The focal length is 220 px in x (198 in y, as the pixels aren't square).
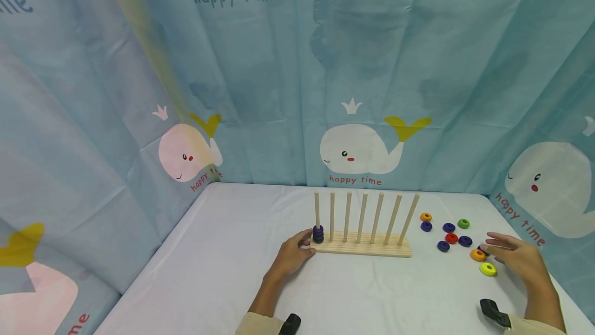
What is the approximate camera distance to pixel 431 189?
2.508 feet

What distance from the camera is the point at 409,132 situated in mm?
613

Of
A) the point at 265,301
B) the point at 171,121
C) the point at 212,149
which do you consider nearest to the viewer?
the point at 265,301

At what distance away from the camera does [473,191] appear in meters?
0.75

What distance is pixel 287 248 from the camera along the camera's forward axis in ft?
1.72

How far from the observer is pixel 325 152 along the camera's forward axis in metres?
0.71

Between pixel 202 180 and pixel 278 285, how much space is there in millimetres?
533

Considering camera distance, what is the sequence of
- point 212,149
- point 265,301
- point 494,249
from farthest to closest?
1. point 212,149
2. point 494,249
3. point 265,301

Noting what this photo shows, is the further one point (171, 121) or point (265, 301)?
point (171, 121)

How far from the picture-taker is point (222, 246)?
2.018ft

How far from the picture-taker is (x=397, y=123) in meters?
0.60

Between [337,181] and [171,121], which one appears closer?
[171,121]

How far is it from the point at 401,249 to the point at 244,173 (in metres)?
0.58

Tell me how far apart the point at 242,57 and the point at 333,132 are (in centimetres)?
32.9

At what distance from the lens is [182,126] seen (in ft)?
2.29

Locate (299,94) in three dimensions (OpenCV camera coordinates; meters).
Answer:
(-0.010, -0.223, 0.593)

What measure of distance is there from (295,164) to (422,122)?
16.18 inches

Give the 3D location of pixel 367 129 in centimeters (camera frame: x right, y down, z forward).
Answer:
(18.9, -12.3, 63.3)

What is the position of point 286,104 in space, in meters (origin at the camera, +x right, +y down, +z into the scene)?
(-0.048, -0.201, 0.622)

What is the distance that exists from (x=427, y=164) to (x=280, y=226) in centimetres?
51.5

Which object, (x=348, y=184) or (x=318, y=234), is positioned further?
(x=348, y=184)

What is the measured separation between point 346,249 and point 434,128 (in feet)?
1.45

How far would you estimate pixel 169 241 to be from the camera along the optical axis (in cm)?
63.2
